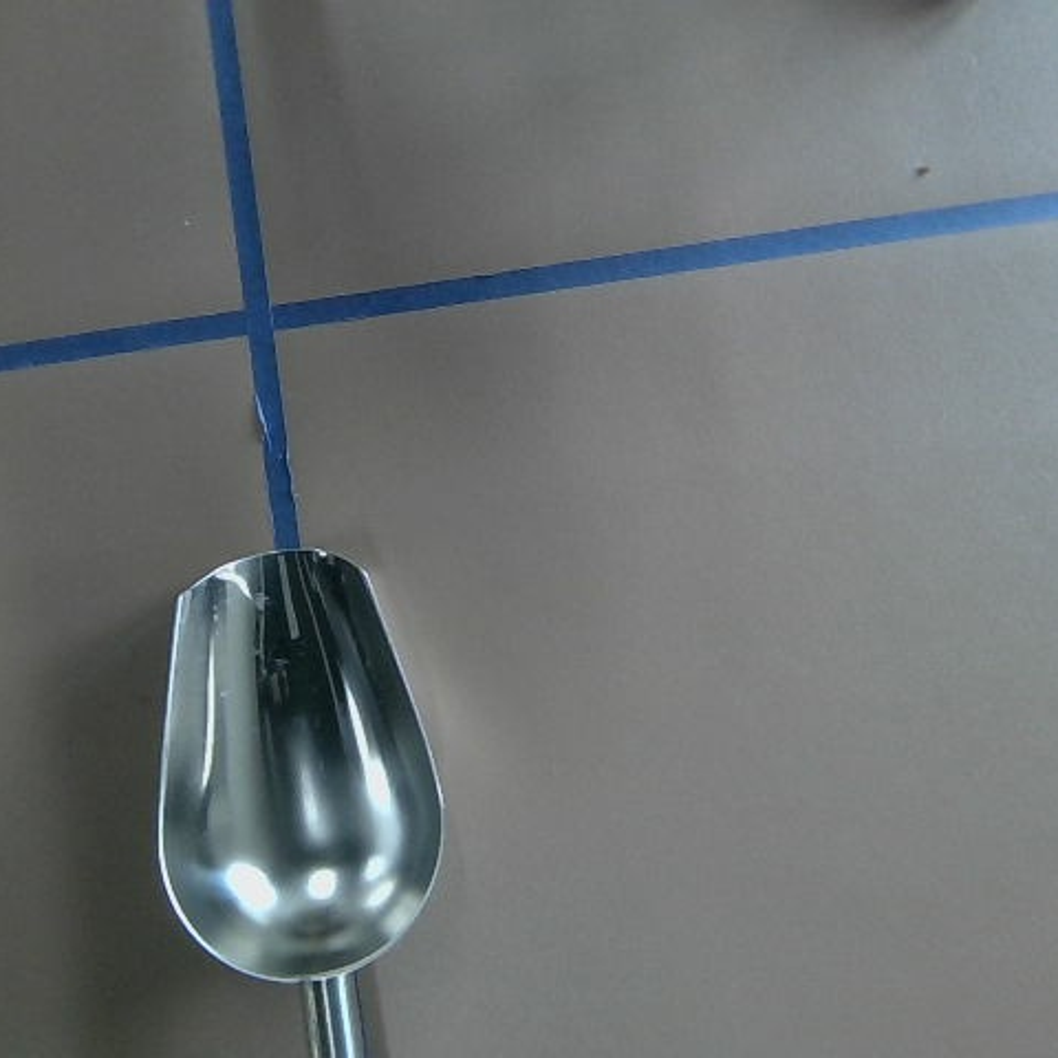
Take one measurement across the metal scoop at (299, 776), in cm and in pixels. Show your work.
Real size ≈ 14.8 cm
Edge pixels: (299, 549), (299, 981)
Size in the image = 981 − 549 = 432 px
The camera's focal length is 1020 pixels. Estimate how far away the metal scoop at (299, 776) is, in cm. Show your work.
Depth = focal length × real size ÷ size in the image = 1020 × 14.8 ÷ 432 = 34.9 cm
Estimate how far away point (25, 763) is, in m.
0.390
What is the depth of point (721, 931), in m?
0.380
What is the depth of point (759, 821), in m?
0.381
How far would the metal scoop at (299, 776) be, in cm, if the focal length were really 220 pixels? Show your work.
Depth = focal length × real size ÷ size in the image = 220 × 14.8 ÷ 432 = 7.5 cm
